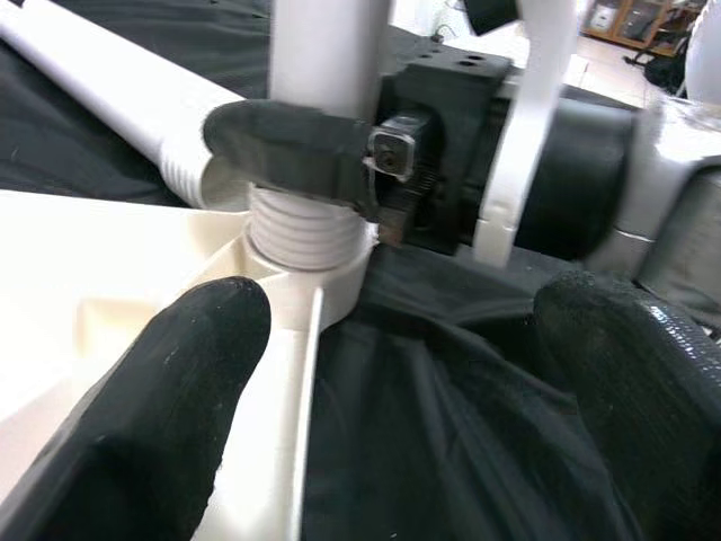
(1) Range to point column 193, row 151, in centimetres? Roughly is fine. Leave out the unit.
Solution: 21
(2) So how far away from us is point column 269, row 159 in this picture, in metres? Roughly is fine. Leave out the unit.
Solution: 0.14
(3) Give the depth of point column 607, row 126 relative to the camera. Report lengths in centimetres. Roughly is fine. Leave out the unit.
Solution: 12
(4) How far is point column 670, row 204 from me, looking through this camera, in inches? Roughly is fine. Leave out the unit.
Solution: 4
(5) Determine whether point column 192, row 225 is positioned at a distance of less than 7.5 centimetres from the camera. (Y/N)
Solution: N
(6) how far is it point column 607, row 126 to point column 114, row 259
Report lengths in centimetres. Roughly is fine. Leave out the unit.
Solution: 17
